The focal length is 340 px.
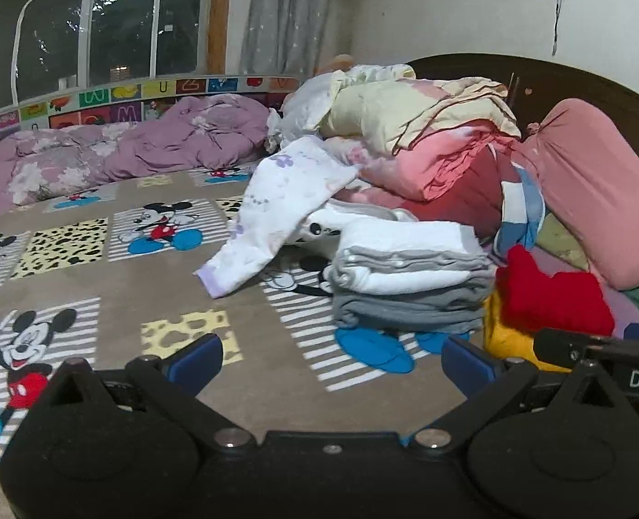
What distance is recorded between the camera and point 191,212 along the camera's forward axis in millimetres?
889

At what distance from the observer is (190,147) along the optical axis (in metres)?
1.334

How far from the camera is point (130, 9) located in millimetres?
1119

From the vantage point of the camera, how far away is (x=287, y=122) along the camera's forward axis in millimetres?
1164

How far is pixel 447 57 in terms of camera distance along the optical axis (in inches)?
45.16

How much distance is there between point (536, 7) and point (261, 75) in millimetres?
1352

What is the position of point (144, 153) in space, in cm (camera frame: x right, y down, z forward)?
(-73.3, -43.7, 123.2)

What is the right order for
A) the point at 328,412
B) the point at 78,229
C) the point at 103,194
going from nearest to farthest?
the point at 328,412, the point at 78,229, the point at 103,194

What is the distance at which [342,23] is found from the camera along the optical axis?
162.7cm

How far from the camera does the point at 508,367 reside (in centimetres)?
8.5

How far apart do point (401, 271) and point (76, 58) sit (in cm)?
177.9

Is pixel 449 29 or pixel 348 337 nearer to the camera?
pixel 348 337

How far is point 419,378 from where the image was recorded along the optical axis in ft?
1.376

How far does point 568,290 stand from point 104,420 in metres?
0.550

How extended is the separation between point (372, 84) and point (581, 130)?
0.585 metres

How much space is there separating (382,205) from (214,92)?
1.264 meters

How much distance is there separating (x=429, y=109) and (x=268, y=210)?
445 mm

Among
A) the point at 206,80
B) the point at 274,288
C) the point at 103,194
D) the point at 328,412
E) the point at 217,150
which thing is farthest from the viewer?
the point at 206,80

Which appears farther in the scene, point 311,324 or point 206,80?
point 206,80

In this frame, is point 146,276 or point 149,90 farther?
point 149,90

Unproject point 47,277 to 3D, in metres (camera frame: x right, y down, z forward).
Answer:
(-0.597, 0.038, 0.566)

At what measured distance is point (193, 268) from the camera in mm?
638

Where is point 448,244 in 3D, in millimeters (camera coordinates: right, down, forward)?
(201, -24, 505)
